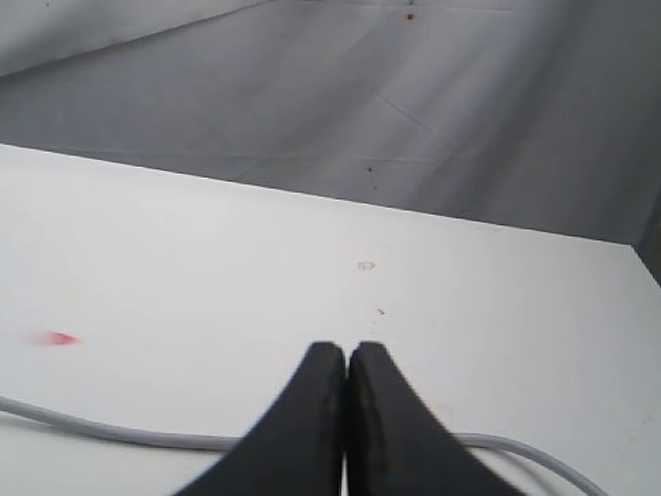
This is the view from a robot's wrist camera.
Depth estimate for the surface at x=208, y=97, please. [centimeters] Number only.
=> 101.9
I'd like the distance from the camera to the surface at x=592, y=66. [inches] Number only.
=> 39.0
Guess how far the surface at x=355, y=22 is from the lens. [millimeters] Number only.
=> 969
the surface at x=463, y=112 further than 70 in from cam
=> No
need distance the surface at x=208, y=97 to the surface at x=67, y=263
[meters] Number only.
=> 0.563
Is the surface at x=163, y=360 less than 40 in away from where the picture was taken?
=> Yes
